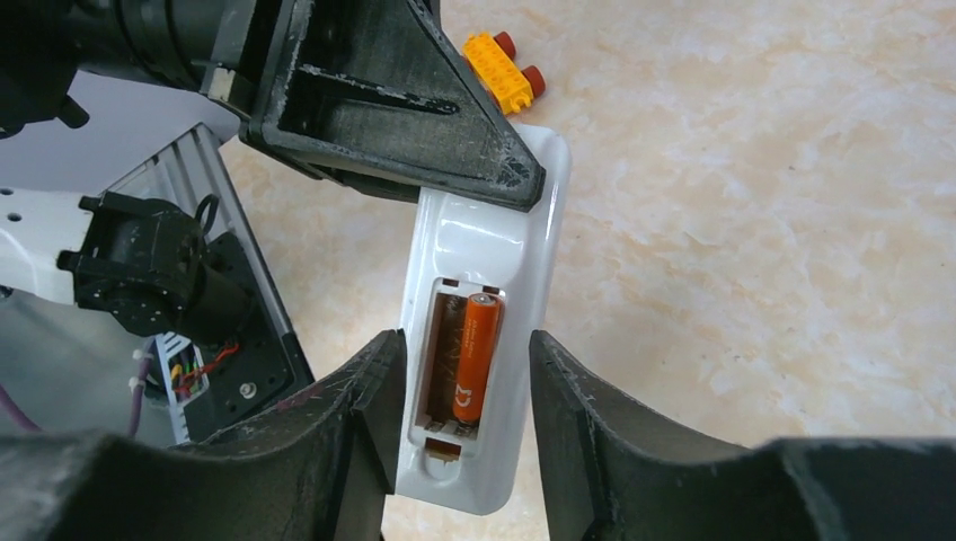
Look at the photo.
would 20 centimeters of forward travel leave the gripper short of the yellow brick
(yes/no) Yes
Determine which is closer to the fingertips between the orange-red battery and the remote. The orange-red battery
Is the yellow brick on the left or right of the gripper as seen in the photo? Right
